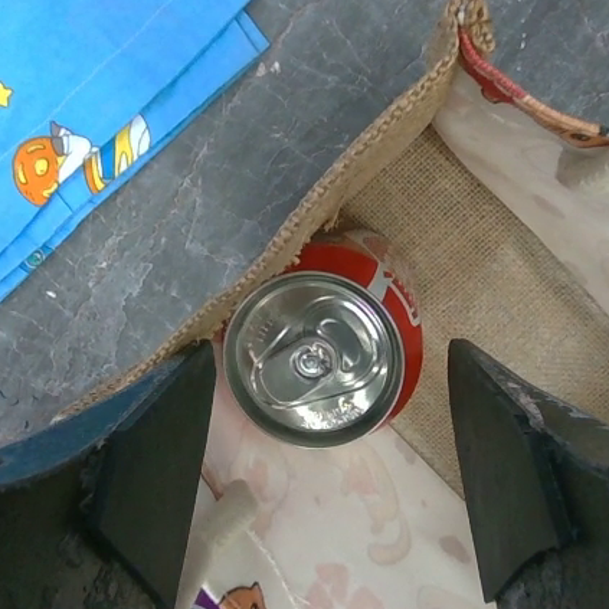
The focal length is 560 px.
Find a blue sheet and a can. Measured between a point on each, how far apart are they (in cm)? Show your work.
Blue sheet: at (45, 59), depth ≈ 26.9 cm
Can: at (323, 347), depth ≈ 16.0 cm
Difference across the image ≈ 18.5 cm
Depth difference = 26.9 - 16.0 = 10.9 cm
Straight-line distance = √(difference across the image² + depth difference²) = √(18.5² + 10.9²) = 21.5 cm
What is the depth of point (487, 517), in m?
0.11
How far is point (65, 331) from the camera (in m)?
0.30
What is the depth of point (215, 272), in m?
0.28
